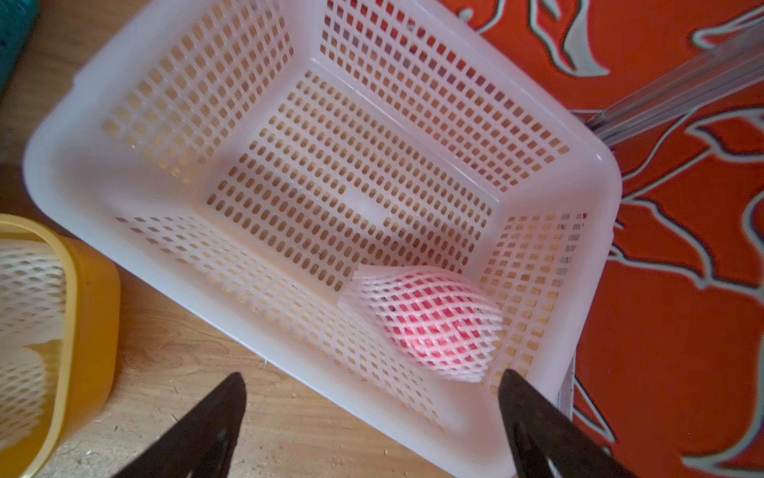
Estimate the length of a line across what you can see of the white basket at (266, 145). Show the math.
Real size ≈ 35.5 cm
Edges: (120, 32), (581, 328)
Size in the image = √((581 − 120)² + (328 − 32)²) = 548 px
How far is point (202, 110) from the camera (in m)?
0.217
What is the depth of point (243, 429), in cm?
23.8
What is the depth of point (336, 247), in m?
0.270
